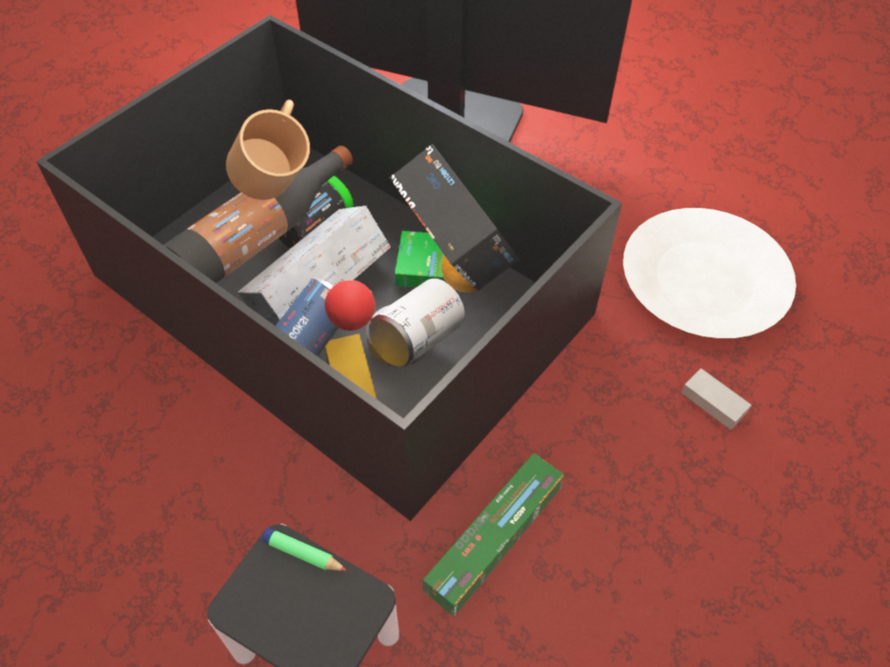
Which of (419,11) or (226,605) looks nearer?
(226,605)

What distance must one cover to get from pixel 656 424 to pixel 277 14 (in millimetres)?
1064

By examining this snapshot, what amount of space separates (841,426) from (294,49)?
2.999ft

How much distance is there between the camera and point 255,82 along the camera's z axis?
127.3 centimetres

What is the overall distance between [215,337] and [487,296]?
38.4cm

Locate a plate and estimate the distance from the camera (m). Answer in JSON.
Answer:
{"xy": [709, 273], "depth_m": 1.235}

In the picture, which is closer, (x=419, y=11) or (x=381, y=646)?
(x=381, y=646)

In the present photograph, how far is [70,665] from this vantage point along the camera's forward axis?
2.992ft

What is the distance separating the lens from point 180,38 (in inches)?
61.55

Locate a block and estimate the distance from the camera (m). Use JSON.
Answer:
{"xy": [715, 399], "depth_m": 1.090}

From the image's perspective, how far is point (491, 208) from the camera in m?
1.177

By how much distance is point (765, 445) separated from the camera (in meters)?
1.074

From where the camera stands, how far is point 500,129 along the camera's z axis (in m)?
1.407

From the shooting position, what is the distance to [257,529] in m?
1.004

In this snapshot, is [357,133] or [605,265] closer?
[605,265]

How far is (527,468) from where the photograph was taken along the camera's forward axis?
1.012 meters

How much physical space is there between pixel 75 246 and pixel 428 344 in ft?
1.923

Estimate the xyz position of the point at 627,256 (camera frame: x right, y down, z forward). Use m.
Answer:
(0.264, -0.111, 1.230)

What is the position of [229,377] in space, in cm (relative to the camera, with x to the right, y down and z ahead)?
(-28.3, 5.8, 111.7)
